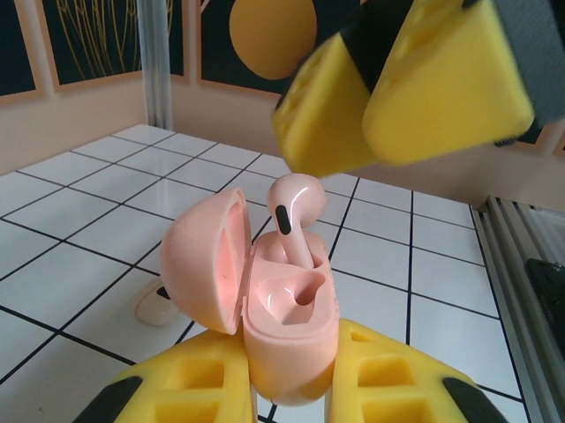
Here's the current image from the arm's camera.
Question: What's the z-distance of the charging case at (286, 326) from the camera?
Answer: ~6.8 cm

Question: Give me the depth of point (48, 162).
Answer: ~57.4 cm

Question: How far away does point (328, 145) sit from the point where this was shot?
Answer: ~12.6 cm

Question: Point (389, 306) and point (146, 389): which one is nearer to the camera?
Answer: Point (146, 389)

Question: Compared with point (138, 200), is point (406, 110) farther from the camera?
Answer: No

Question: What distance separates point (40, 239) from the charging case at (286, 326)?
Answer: ~44.5 cm

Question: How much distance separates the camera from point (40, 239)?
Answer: ~40.9 cm

